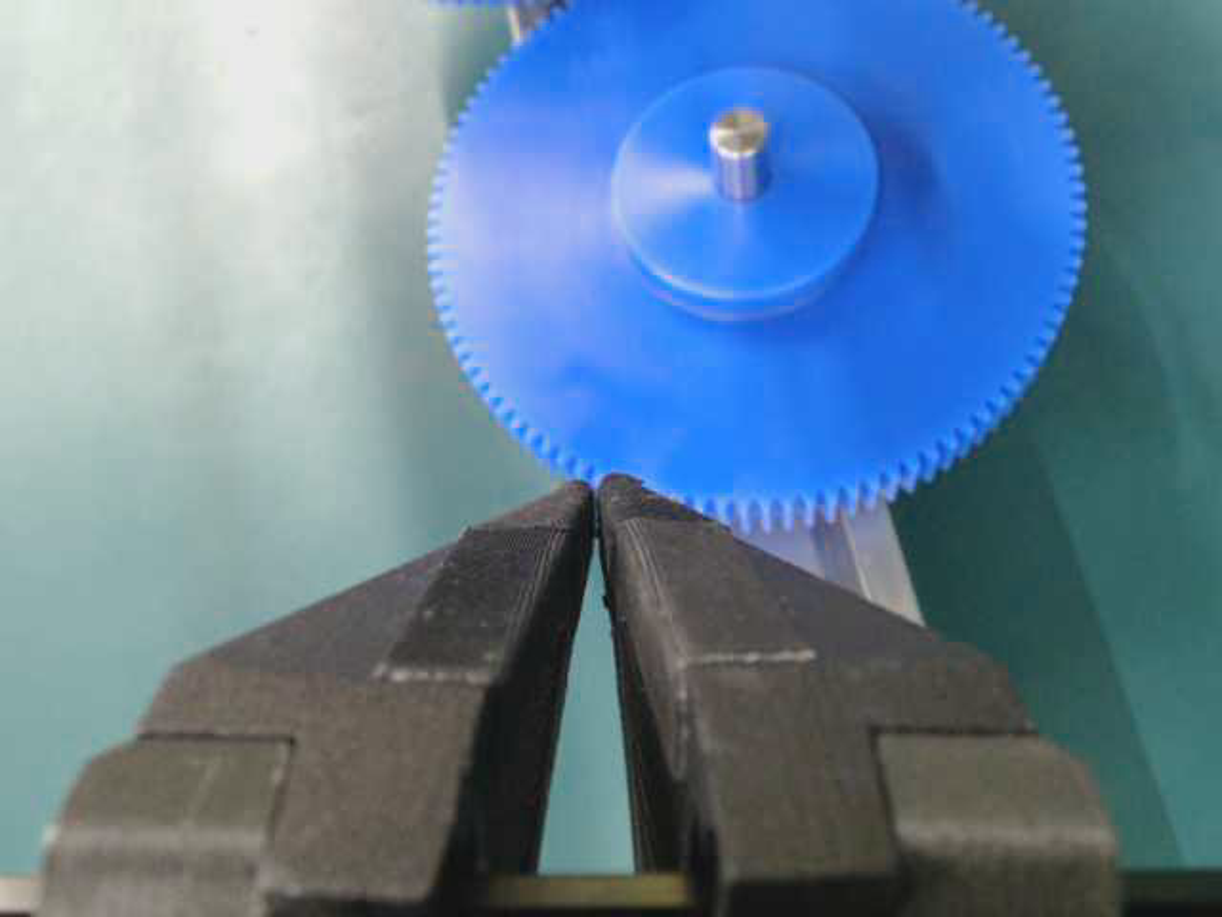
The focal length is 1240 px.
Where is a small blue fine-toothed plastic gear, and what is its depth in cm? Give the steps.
Position in the image: (787, 354)
Edges: (430, 263), (1079, 263)
Span in pixels = 1079 - 430 = 649 px
Real span ≈ 14.5 cm
Depth = focal length × real span / span in pixels = 1240 × 14.5 / 649 = 27.7 cm
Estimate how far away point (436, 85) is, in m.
0.365
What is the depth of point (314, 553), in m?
0.325
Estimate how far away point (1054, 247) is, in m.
0.270
